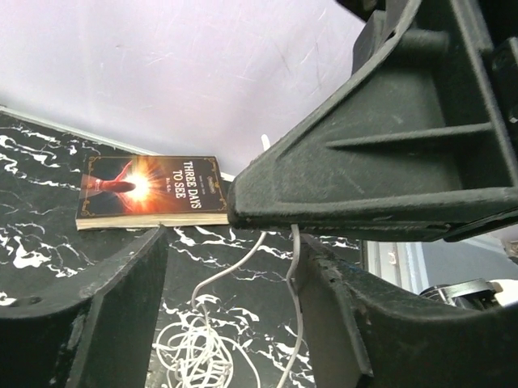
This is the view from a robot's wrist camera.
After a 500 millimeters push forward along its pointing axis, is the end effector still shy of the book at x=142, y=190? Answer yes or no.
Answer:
No.
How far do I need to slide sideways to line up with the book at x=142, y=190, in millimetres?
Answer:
Should be 129 millimeters to the left.
